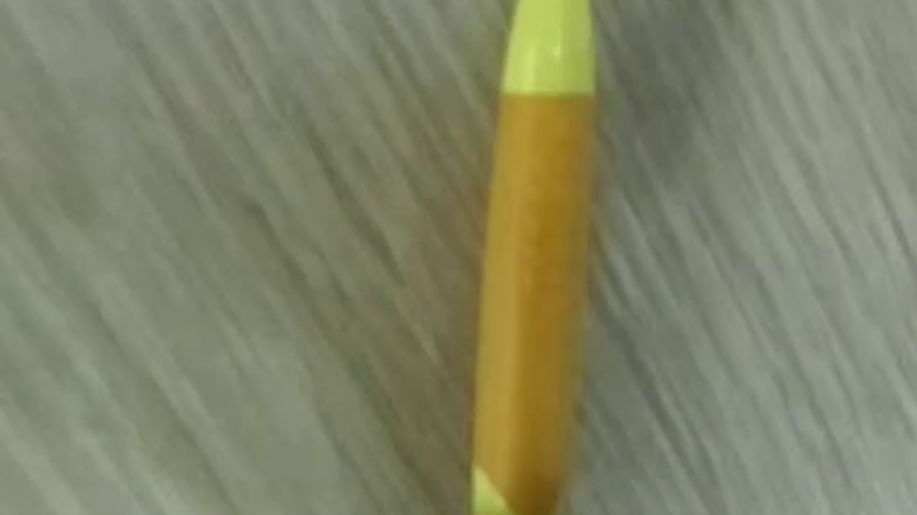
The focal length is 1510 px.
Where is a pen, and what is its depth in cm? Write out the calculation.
Position in the image: (538, 280)
Opposite edges: (478, 297), (588, 306)
Size in pixels = sqrt((588 - 478)^2 + (306 - 297)^2) = 110 px
Physical size ≈ 1.2 cm
Depth = focal length * physical size / size in pixels = 1510 * 1.2 / 110 = 16.5 cm
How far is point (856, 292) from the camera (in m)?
0.171
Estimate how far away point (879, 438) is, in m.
0.177
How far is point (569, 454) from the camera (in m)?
0.169
